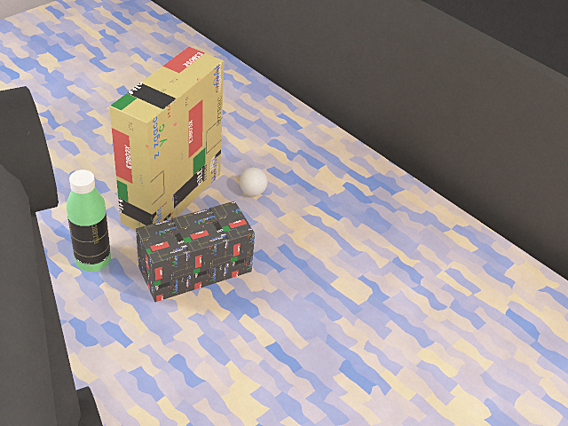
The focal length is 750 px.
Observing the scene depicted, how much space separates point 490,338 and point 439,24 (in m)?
0.442

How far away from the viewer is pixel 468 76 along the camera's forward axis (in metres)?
1.077

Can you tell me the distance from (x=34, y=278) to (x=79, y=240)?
55.3 centimetres

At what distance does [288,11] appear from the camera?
1287mm

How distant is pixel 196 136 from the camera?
1051 mm

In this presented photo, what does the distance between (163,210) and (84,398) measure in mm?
429

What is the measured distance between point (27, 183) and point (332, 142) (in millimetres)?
824

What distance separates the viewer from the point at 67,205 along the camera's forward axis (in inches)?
37.39

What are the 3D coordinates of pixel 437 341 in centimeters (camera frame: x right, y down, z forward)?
(20.1, 16.7, 98.6)

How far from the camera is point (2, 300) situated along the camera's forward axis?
40.2cm

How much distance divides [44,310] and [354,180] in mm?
712

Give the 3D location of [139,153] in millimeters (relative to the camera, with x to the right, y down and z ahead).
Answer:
(-185, -76, 965)

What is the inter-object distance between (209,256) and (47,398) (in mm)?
589

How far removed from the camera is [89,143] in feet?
3.953

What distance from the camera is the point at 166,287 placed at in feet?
3.218

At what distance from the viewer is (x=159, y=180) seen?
3.311 ft

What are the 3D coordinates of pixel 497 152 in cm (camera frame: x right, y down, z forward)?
(31.1, -8.9, 110.1)

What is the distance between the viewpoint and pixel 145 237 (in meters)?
0.965
